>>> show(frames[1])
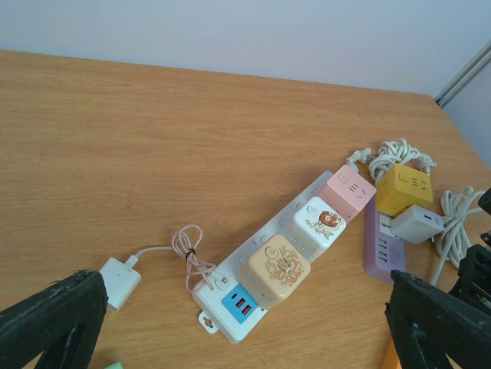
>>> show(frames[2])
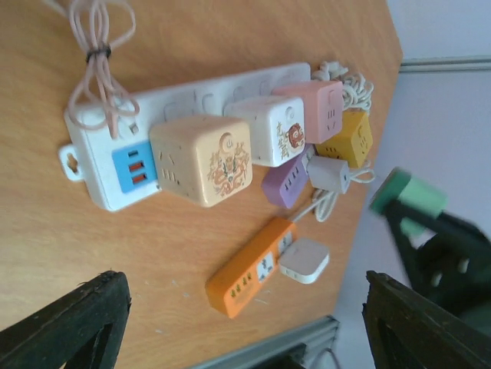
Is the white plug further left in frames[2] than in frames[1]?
yes
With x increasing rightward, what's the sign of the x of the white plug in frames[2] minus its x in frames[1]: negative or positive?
negative
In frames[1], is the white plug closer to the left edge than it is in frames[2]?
no
